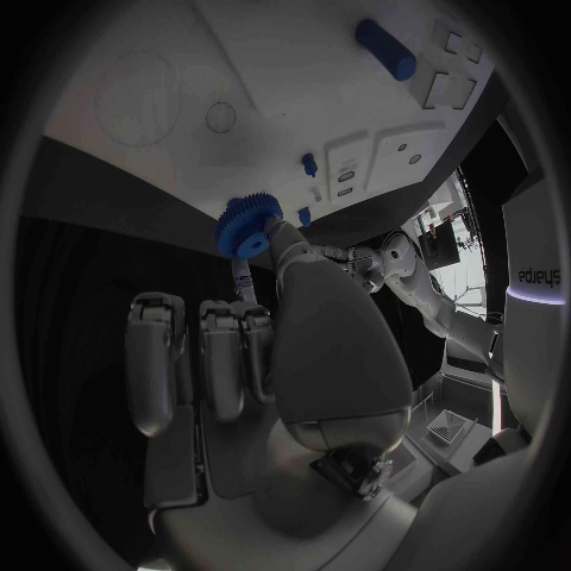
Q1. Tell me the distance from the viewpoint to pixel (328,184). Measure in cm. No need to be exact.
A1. 20 cm

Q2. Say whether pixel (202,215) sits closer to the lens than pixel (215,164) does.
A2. no

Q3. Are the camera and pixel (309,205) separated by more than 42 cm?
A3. no

